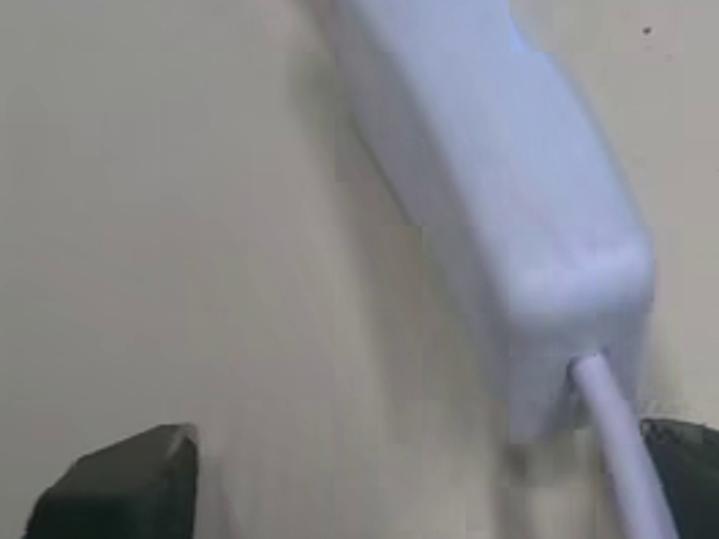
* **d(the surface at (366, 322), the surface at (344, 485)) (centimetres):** 1.9
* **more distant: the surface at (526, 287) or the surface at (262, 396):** surface at (262, 396)
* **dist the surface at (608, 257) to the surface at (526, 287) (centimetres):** 0.7
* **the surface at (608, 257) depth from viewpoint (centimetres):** 8.9
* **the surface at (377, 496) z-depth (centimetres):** 10.5
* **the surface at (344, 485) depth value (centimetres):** 10.6
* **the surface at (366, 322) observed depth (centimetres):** 11.6
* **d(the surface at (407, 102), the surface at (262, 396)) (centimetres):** 3.3
